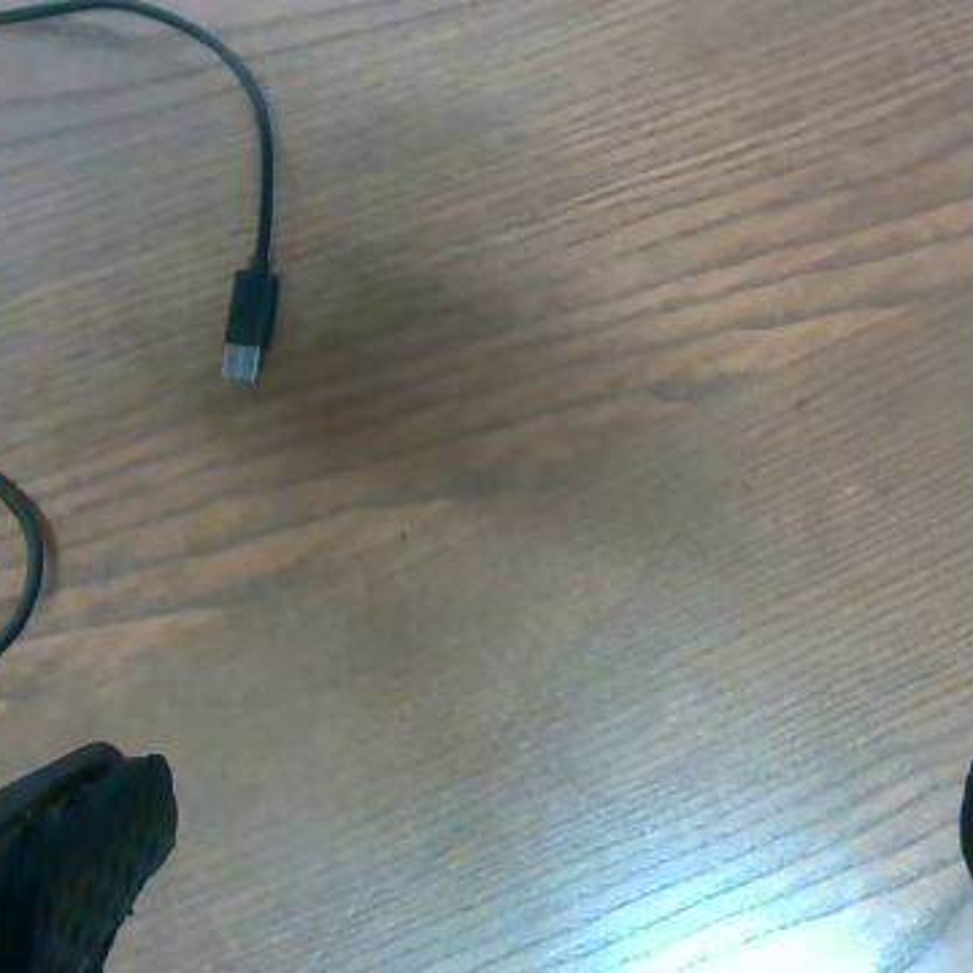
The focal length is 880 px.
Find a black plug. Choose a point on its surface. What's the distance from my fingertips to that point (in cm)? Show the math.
Where the fingertips would meet: pixel (565, 799), depth ≈ 9.5 cm
Black plug: pixel (252, 314), depth ≈ 31.6 cm
Ahead = object depth - fingertip depth = 31.6 - 9.5 = 22.1 cm
Right of the fingertips ≈ -11.5 cm
Down from the fingertips ≈ -9.6 cm
Straight-line distance = √(ahead² + right² + down²) = √(22.1² + (-11.5)² + (-9.6)²) = 26.7 cm
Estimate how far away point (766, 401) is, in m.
0.323
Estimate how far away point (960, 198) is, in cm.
34.8
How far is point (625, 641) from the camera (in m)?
0.300
